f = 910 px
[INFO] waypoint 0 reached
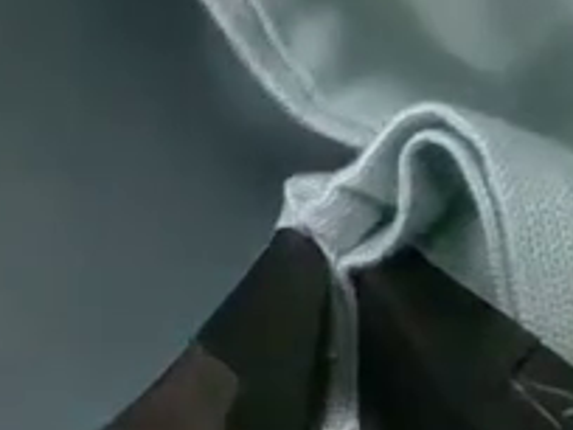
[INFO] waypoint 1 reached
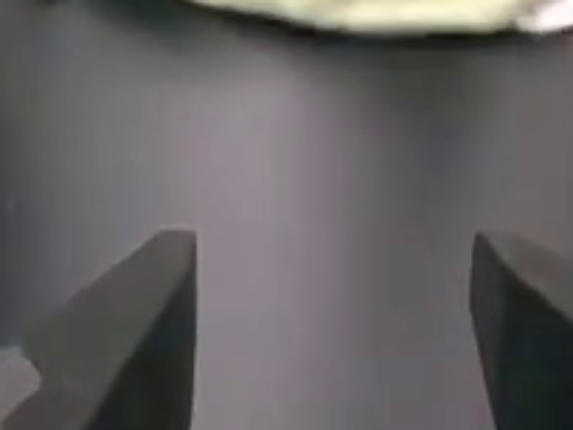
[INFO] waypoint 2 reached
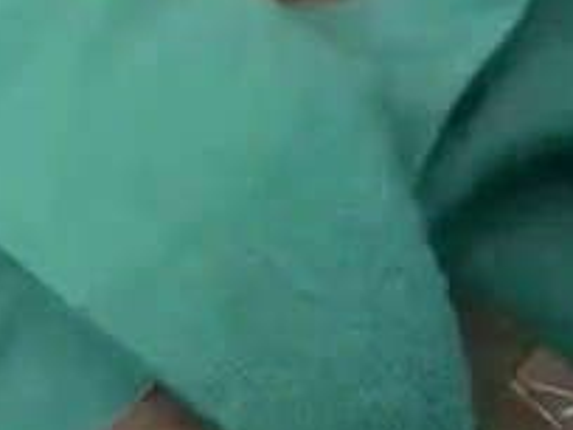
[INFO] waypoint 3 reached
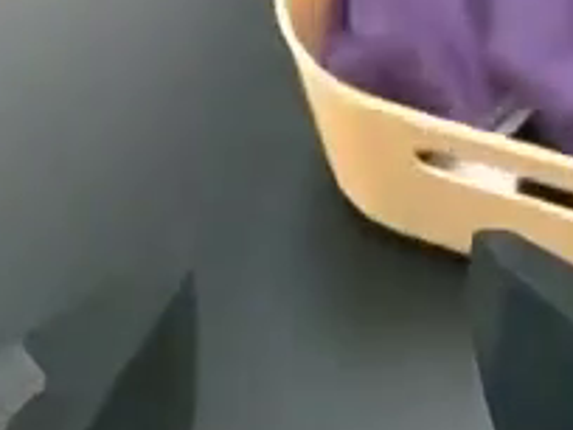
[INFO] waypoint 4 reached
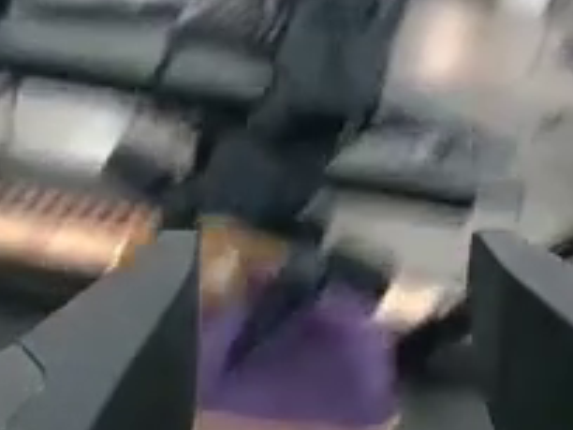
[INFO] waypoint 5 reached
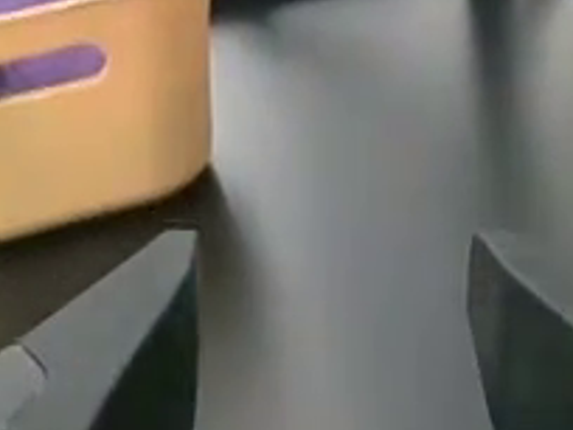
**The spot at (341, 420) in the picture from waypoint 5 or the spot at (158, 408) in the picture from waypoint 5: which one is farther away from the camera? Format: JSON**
{"value": "spot at (341, 420) in the picture from waypoint 5"}

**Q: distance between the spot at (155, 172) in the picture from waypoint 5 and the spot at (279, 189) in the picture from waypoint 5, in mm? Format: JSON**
{"value_mm": 65}

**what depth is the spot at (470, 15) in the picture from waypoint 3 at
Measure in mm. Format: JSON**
{"value_mm": 327}

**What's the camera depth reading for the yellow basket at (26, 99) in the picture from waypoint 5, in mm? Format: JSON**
{"value_mm": 416}

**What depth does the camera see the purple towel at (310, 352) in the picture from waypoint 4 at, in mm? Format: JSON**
{"value_mm": 587}

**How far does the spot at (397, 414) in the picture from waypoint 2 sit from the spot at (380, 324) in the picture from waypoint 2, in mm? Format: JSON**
{"value_mm": 10}

